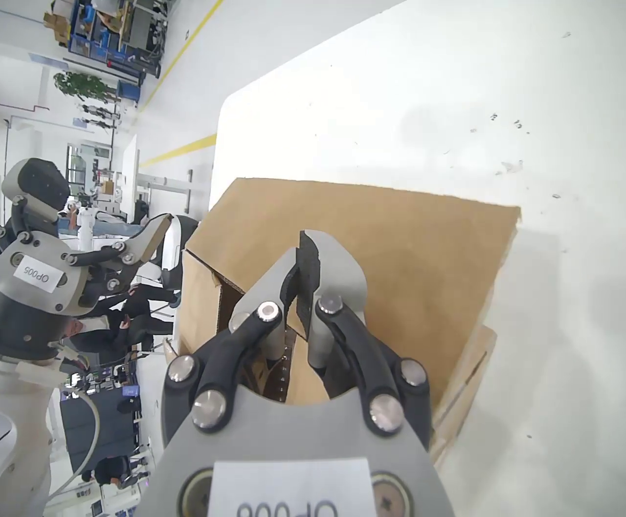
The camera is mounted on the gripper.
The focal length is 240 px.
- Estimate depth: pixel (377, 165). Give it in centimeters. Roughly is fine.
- 27 cm from the camera.
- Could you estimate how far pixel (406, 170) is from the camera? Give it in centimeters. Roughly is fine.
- It's 24 cm away.
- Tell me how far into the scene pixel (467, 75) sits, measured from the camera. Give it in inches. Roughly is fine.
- Close to 8 in.
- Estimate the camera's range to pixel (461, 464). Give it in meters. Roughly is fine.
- Around 0.19 m.
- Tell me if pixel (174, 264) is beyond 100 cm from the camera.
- yes
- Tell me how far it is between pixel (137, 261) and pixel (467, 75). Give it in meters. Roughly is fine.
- Looks like 0.34 m.
